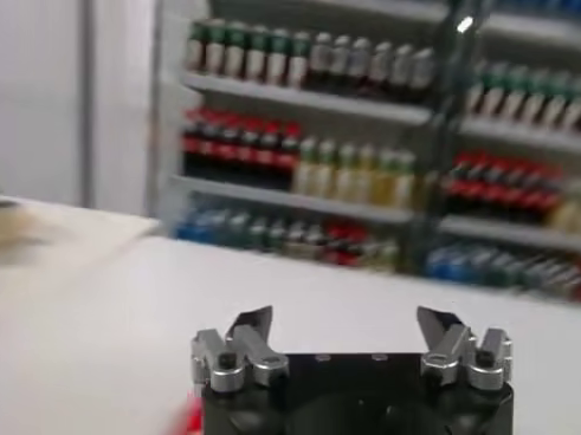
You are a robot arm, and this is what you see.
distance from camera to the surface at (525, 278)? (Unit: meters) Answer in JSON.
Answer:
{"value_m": 1.4}
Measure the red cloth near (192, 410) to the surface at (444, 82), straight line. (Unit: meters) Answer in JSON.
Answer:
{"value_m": 1.3}
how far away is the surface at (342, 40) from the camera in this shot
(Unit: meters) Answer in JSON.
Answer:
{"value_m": 1.3}
